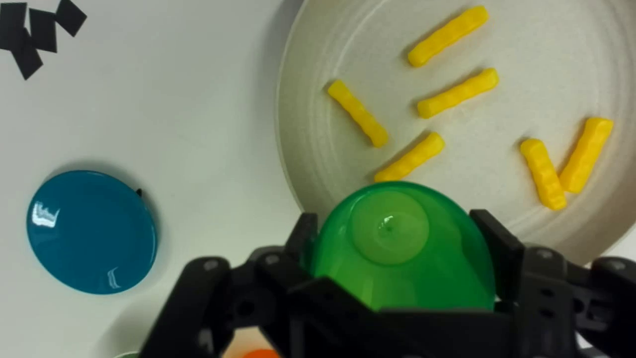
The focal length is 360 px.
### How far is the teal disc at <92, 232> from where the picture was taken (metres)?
0.28 metres from the camera.

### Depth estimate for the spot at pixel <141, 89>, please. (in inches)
It's about 10 inches away.

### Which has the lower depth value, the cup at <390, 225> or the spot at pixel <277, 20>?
The cup at <390, 225>, it seems.

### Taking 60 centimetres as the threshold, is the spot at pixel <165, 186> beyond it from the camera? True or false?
false

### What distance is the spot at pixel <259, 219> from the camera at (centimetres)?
I'd say 28 centimetres.

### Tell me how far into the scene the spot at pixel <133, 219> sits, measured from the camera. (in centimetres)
27 centimetres or so.

